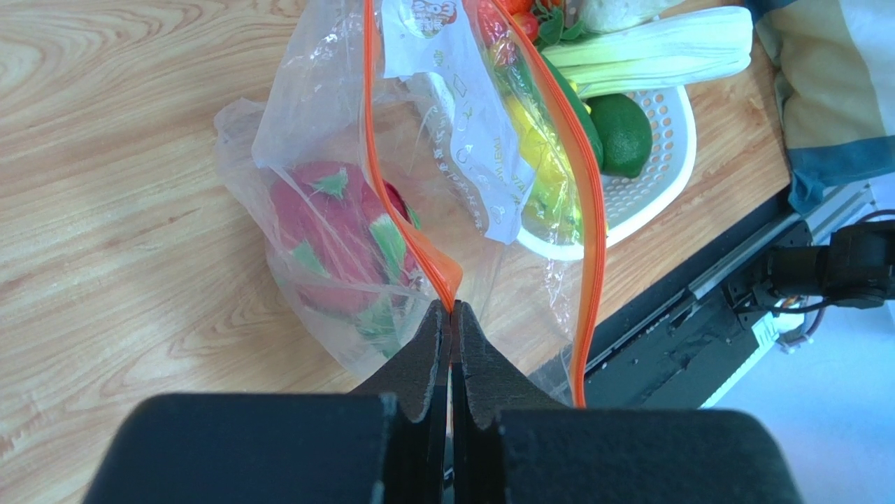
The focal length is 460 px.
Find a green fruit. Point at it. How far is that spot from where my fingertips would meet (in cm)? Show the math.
Where the fingertips would meet: at (451, 314), depth ≈ 14.9 cm
Green fruit: at (619, 120), depth ≈ 41.1 cm
Forward = object depth - fingertip depth = 41.1 - 14.9 = 26.2 cm
Right of the fingertips ≈ 15.2 cm
Down from the fingertips ≈ -14.3 cm
Total distance = sqrt(forward^2 + right^2 + down^2) = sqrt(26.2^2 + 15.2^2 + (-14.3)^2) = 33.5 cm
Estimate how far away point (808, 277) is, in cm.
53.3
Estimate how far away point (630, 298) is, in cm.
49.0
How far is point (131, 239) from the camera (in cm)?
30.0
